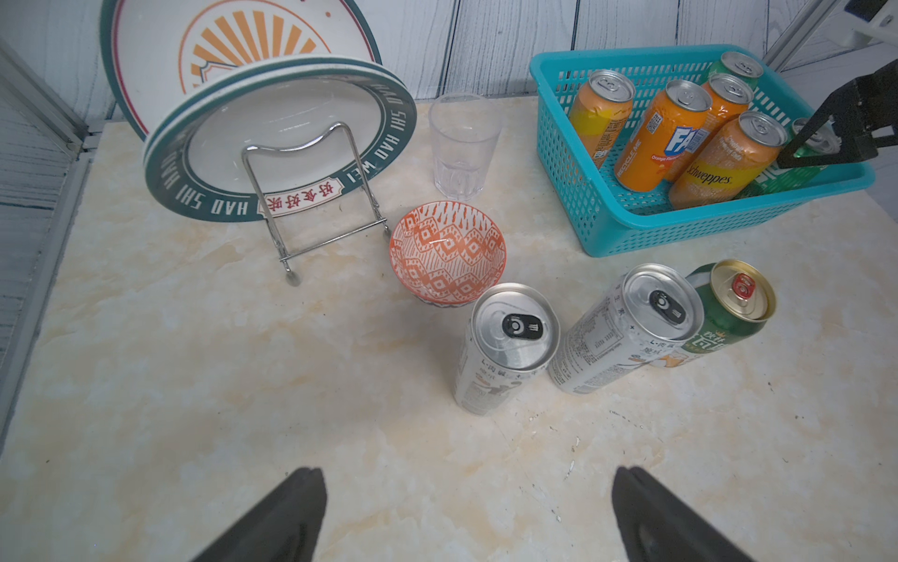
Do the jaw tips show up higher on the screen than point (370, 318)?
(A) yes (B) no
(B) no
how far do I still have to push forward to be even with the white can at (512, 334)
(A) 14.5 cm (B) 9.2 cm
(B) 9.2 cm
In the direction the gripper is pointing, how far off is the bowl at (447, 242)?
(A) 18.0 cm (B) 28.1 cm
(B) 28.1 cm
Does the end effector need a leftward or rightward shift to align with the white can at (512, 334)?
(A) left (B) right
(B) right
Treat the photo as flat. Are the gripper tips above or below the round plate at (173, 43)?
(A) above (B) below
(B) below
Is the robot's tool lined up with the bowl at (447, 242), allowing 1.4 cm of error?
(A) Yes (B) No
(B) No
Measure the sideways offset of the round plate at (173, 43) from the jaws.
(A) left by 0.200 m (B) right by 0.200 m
(A) left by 0.200 m
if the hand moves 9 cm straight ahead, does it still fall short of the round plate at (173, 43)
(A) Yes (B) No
(A) Yes
